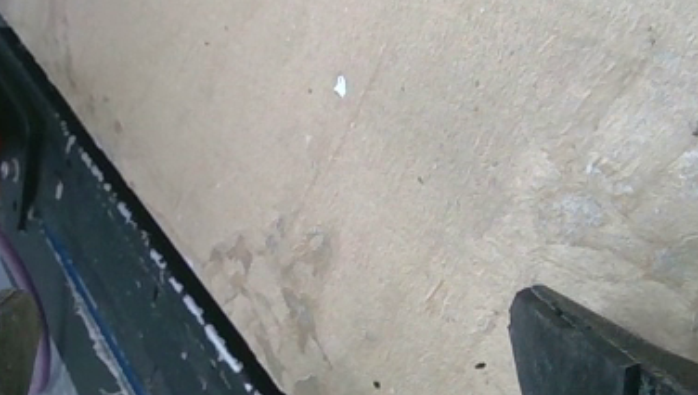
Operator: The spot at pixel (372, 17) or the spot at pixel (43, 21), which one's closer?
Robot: The spot at pixel (372, 17), it seems.
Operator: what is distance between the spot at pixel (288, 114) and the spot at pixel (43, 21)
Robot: Somewhere around 25.0 centimeters.
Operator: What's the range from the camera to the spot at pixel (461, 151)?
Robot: Maybe 18.4 centimeters.
